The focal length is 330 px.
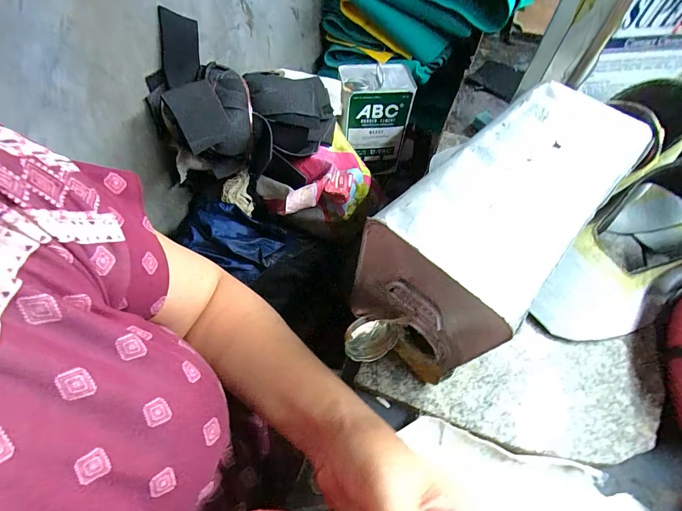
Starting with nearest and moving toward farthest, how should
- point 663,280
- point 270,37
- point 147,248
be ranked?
point 147,248 < point 663,280 < point 270,37

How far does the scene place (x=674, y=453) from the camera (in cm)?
30.1

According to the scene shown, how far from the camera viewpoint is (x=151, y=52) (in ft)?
1.752

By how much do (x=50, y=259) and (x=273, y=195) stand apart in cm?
47.9

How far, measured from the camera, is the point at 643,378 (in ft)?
1.035

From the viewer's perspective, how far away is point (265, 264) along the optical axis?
51.2 centimetres

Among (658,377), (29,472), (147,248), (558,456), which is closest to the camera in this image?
(29,472)

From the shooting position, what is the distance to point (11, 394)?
132 mm

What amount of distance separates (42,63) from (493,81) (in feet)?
2.266

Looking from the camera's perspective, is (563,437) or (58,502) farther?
(563,437)

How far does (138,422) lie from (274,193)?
0.495 meters

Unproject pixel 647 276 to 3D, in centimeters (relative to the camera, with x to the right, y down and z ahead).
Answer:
(32.5, 2.3, 35.0)

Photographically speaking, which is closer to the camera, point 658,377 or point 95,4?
point 658,377

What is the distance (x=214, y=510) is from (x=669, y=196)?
57.0cm

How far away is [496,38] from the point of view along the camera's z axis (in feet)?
2.417

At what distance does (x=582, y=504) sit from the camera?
0.256 meters

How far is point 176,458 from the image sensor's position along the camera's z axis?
0.187 metres

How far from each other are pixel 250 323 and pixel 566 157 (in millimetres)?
280

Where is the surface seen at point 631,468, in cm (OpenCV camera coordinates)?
(25.6, 18.7, 29.1)

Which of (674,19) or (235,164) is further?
(235,164)

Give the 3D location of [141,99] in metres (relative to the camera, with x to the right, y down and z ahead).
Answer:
(-0.320, -0.250, 0.529)

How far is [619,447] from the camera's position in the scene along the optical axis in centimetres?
28.1

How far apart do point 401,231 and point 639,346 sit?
315 mm
